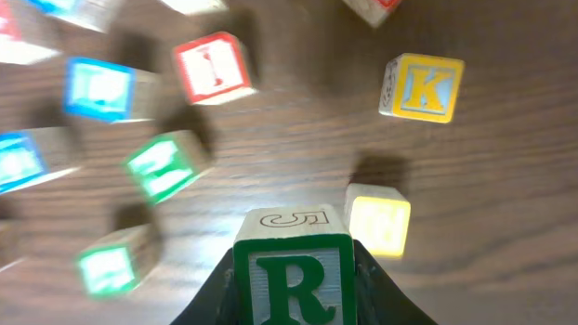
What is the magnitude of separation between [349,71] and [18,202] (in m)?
0.25

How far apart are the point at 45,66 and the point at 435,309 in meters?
0.30

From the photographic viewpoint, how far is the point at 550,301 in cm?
19.5

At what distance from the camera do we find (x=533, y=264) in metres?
0.19

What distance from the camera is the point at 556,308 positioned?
7.70 inches

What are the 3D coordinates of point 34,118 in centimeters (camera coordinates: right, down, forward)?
(-17.2, -3.0, 20.0)

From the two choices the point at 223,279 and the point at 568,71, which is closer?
the point at 223,279

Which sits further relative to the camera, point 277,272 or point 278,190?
point 278,190

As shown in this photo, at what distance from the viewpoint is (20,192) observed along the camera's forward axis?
210mm

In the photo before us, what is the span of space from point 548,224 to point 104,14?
302 millimetres

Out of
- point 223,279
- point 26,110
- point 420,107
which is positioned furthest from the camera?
point 26,110

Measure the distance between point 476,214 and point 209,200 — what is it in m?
0.17

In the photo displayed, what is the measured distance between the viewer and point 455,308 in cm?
20.1

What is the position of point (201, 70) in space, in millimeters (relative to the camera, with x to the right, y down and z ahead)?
(-46, -48, 156)

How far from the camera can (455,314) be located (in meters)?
0.20

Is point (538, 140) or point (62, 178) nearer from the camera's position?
point (538, 140)

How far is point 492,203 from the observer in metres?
0.19

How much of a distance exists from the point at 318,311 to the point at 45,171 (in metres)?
0.18

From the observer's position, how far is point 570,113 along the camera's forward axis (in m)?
0.17

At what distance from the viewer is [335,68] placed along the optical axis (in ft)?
0.59

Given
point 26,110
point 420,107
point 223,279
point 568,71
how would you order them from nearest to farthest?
point 223,279
point 420,107
point 568,71
point 26,110

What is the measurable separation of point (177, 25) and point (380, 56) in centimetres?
12.5

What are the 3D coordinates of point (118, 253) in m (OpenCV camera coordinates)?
(-0.102, 0.055, 0.179)
